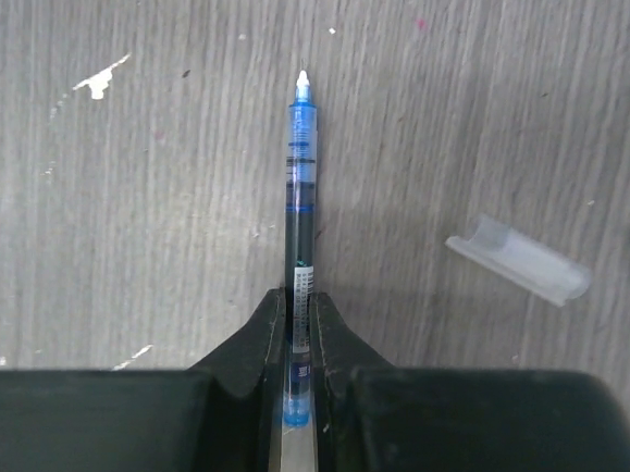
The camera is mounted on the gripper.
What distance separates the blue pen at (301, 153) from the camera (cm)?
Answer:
about 14 cm
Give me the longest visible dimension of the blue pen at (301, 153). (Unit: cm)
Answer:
about 12 cm
